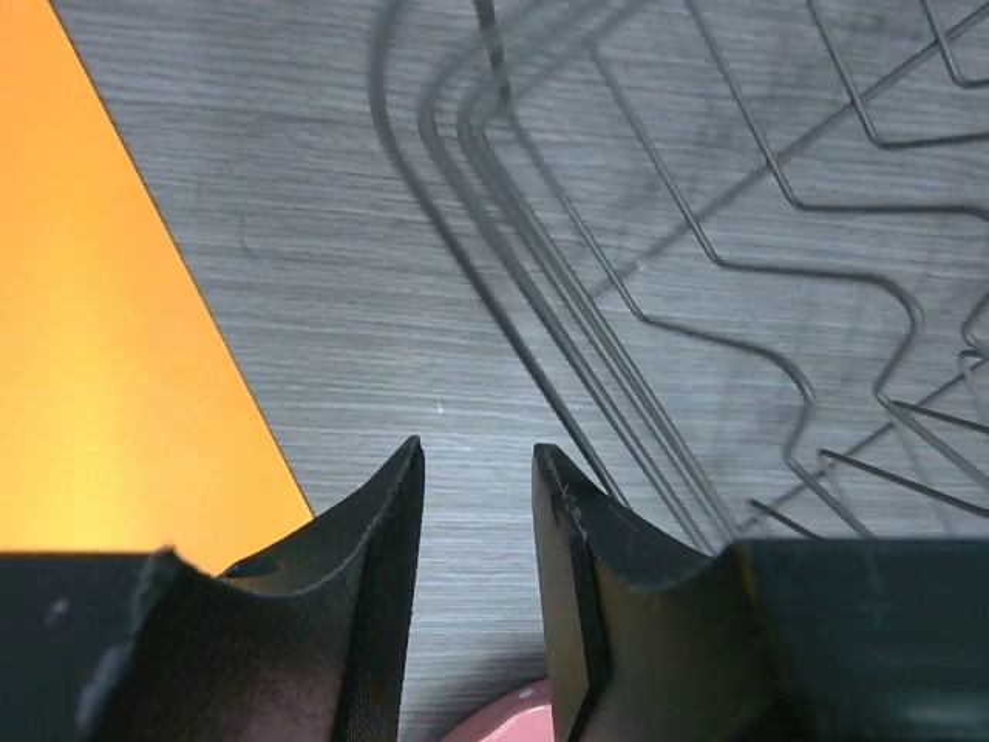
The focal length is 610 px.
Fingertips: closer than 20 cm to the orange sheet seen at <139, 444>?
yes
